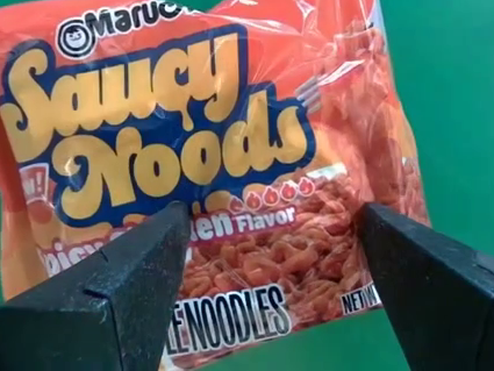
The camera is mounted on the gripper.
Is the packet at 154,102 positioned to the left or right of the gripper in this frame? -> Pretty sure it's left.
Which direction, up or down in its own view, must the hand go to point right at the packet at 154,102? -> Up.
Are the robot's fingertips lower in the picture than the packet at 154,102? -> Yes.
